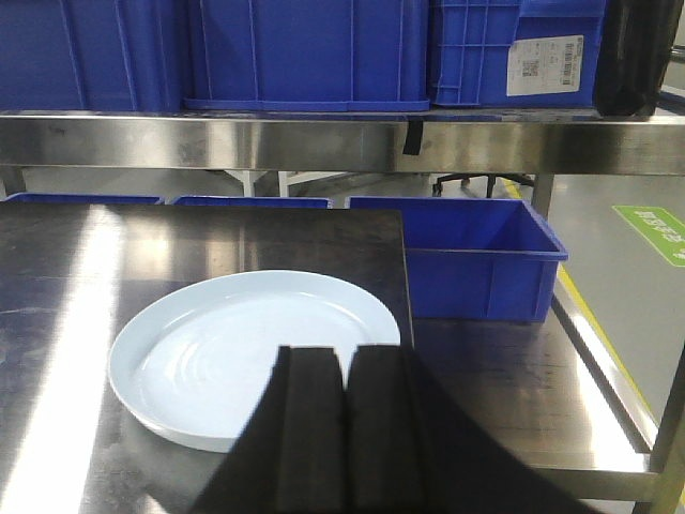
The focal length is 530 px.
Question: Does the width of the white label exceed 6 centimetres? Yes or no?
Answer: yes

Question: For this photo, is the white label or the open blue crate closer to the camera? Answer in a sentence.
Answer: The nearer to the camera, of the white label and the open blue crate, is the white label.

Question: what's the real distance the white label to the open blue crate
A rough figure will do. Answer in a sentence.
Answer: The distance separating the white label and the open blue crate is roughly 46 centimetres.

